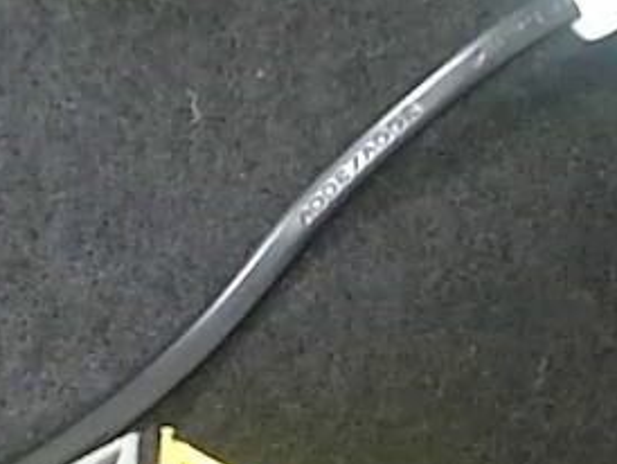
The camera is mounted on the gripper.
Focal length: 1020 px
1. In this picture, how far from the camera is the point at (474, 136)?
13.9 cm.
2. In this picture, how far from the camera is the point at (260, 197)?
13.7 cm.
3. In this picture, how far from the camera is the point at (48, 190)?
13.8 cm.
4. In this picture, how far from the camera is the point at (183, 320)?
13.5 cm.
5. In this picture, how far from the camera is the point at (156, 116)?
13.9 cm.
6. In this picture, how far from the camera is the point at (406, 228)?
13.7 cm.
